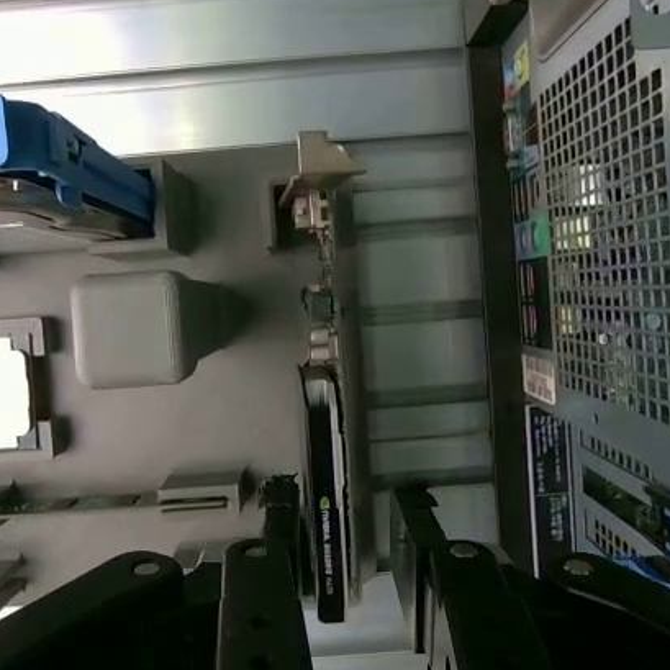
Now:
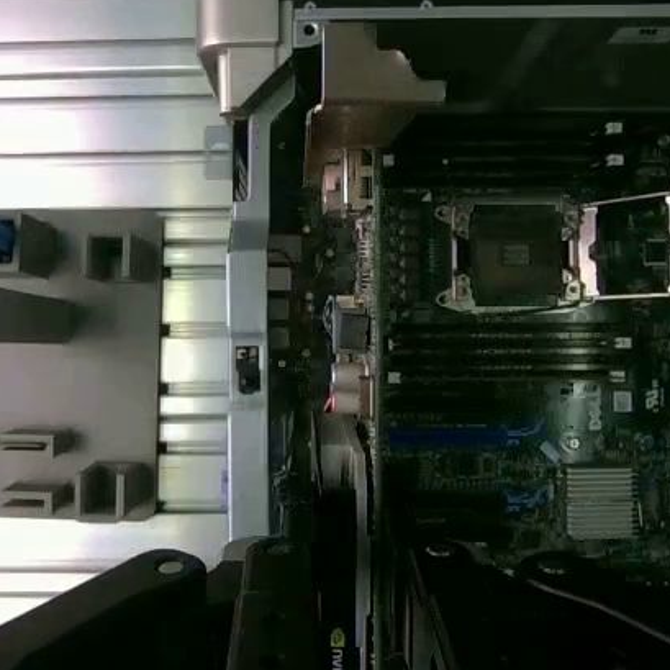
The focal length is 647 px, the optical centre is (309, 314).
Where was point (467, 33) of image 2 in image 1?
out of view
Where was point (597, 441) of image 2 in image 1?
out of view
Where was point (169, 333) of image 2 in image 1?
[374, 320]
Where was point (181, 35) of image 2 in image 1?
out of view
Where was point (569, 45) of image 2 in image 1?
out of view
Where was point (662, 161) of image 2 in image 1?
out of view
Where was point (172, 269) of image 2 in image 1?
[371, 228]
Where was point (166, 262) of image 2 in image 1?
[360, 218]
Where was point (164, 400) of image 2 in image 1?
[374, 416]
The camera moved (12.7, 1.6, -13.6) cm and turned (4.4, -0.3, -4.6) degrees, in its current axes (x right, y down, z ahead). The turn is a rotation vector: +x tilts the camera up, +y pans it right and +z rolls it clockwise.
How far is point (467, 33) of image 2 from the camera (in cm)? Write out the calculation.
Match in image 1: out of view, so can't triangulate
Depth ≈ 29.8 cm
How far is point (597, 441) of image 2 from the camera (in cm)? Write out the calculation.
Match in image 1: out of view, so can't triangulate
Depth ≈ 41.3 cm
